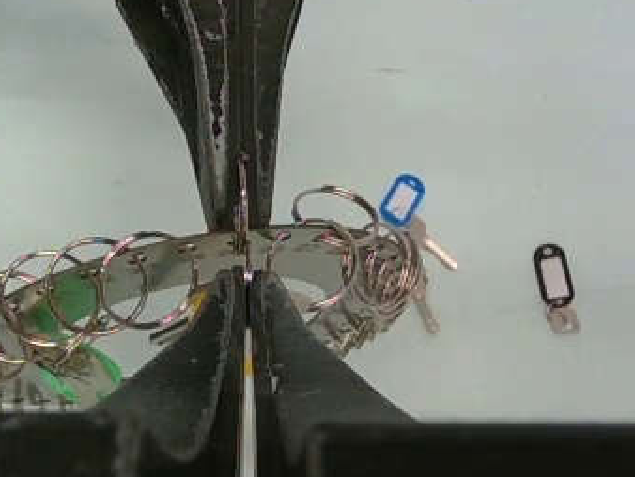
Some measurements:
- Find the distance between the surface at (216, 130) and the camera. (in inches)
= 6.2
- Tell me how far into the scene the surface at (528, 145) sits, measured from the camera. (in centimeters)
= 60.3
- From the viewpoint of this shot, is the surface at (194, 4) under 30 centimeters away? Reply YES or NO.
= YES
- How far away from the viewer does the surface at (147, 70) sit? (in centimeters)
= 50.1
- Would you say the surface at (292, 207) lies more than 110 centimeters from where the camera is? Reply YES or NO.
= NO
